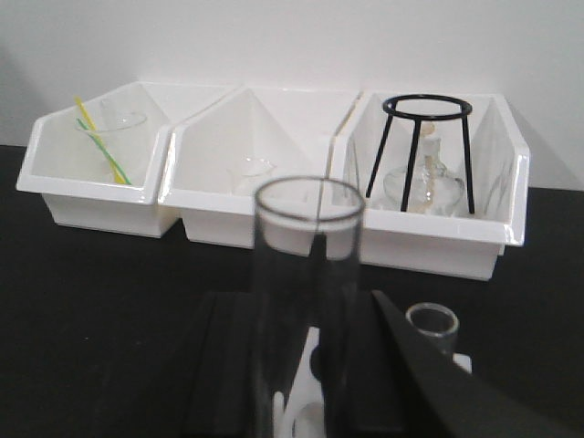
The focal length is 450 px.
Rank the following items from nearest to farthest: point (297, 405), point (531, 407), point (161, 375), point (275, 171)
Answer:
point (161, 375)
point (297, 405)
point (531, 407)
point (275, 171)

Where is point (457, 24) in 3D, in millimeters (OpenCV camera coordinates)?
(182, -199, 500)

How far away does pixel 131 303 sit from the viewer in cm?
38.0

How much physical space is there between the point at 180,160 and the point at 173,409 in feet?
1.248

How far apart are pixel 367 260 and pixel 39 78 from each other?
570mm

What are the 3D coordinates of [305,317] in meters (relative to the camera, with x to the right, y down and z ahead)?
(0.003, 0.025, 0.101)

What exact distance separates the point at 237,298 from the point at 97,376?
259 millimetres

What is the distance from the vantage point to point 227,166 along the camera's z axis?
21.15 inches

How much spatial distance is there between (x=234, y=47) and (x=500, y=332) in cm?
44.4

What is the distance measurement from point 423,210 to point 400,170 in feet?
0.152

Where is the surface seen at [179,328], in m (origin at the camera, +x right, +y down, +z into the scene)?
(-0.087, 0.096, 0.350)

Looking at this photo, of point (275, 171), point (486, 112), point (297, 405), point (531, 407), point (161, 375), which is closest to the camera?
point (161, 375)

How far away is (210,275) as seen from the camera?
412mm

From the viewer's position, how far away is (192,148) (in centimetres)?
45.5

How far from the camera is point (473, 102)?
524 millimetres

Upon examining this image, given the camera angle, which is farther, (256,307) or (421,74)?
(421,74)

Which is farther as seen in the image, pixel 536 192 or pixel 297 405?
pixel 536 192

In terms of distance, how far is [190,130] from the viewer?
44.7 centimetres

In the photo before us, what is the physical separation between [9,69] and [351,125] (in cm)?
56.0

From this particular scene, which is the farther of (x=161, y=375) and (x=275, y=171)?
(x=275, y=171)

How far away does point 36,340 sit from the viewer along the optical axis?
34.4cm

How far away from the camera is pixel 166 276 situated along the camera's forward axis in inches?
16.24

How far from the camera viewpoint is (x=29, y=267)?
43.2cm
